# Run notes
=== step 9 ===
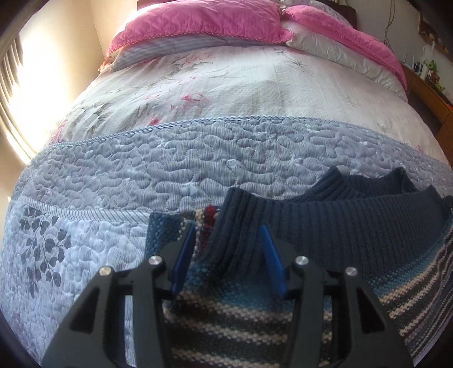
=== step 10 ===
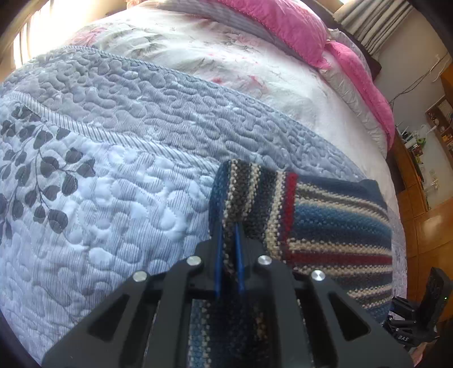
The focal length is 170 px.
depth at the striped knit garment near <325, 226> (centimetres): 12.0
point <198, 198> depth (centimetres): 16.0
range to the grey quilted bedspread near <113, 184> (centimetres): 13.1
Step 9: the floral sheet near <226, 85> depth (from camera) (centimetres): 28.3
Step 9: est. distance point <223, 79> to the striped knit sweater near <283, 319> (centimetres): 36.6
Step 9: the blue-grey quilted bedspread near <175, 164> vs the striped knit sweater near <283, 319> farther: blue-grey quilted bedspread
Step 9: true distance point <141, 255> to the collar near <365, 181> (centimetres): 26.7
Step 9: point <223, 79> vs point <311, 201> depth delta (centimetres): 13.5
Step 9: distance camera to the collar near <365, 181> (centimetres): 16.5
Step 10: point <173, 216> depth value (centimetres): 14.3
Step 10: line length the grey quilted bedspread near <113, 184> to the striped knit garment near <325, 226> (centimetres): 18.3
